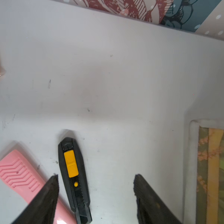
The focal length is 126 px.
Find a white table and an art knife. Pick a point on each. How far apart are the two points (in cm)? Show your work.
White table: at (109, 77), depth ≈ 21.7 cm
Art knife: at (74, 178), depth ≈ 17.0 cm
Offset in the image plane ≈ 14.9 cm
Depth offset = 21.7 − 17.0 = 4.7 cm
Straight-line distance = √(offset in the image plane² + depth offset²) = √(14.9² + 4.7²) = 15.6 cm
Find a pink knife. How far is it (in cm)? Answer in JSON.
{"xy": [19, 175], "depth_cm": 15.9}
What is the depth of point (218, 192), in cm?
16.0
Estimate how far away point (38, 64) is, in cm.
20.4
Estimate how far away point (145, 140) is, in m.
0.205
